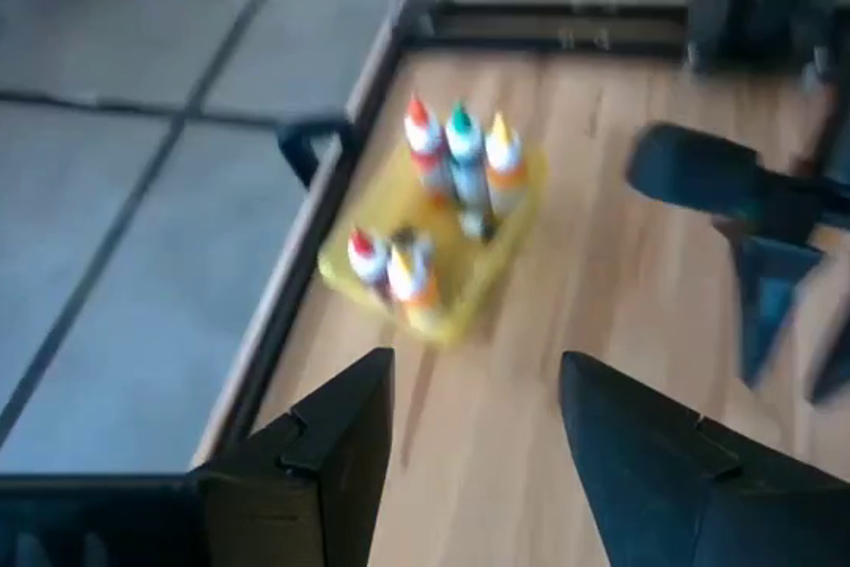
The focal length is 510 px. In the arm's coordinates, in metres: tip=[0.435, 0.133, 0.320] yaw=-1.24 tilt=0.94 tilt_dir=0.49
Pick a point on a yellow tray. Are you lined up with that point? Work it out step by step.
Yellow tray: pixel (427, 214)
Where the gripper would land if lowered straight down: (546, 544)
Gap right in the image ~ -0.080 m
Gap up in the image ~ 0.287 m
Image right, in the arm's axes = (cos(yaw), sin(yaw)) = (cos(-1.24), sin(-1.24)) = (0.325, -0.946)
Image up, in the arm's axes = (-sin(yaw), cos(yaw)) = (0.946, 0.325)
Move = gap right * image right + gap up * image up = -0.080 * (0.325, -0.946) + 0.287 * (0.946, 0.325) = (0.246, 0.169) m
Goal = tip + move = (0.435, 0.133) + (0.246, 0.169) = (0.681, 0.302) m
Distance to move = sqrt(0.246**2 + 0.169**2) = 0.298 m
Lined up (within 0.02 m)? 0.298 >= 0.02, so no
